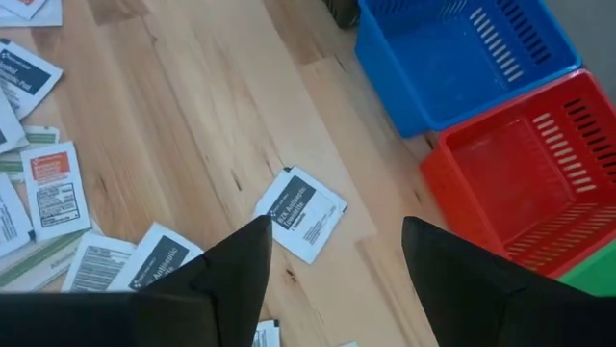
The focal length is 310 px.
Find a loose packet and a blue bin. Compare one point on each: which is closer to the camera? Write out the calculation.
Loose packet: pixel (300, 214), depth: about 23.0 cm
Blue bin: pixel (462, 53), depth: about 29.4 cm
Compare the depths: 23.0 < 29.4
Closer to the camera: loose packet
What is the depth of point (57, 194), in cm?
20.5
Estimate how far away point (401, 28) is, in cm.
27.6
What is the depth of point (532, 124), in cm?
28.3
